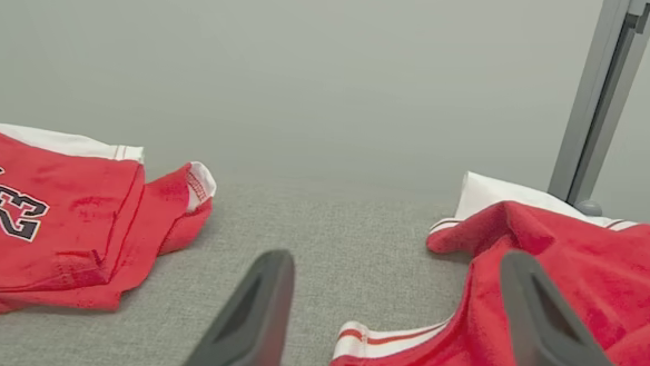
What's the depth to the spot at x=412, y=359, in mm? 250
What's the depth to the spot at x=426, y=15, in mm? 652
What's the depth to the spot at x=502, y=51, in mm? 651
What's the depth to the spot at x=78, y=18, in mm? 745
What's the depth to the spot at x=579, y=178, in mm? 716
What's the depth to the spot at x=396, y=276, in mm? 324
